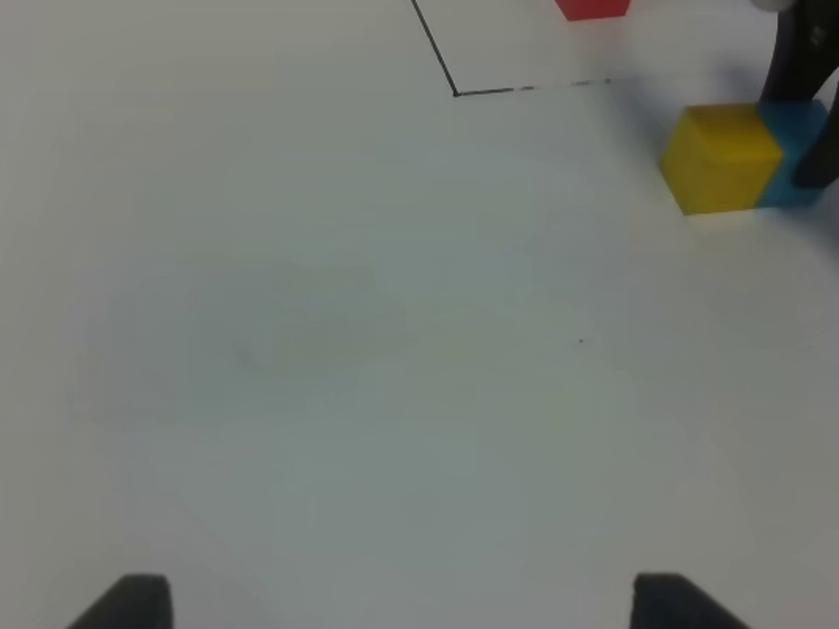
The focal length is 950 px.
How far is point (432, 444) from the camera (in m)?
0.40
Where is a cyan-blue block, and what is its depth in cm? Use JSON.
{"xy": [800, 140], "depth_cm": 46.9}
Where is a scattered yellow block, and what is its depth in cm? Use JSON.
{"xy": [721, 156], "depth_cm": 46.0}
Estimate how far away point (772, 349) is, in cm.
43.9
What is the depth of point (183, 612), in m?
0.35
